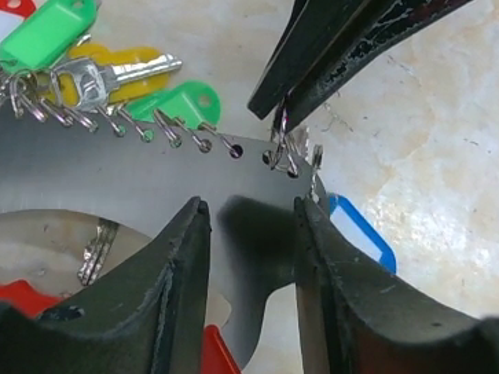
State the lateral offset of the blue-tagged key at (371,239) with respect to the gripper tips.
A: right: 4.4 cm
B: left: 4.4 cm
A

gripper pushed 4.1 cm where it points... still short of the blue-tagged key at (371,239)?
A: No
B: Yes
A

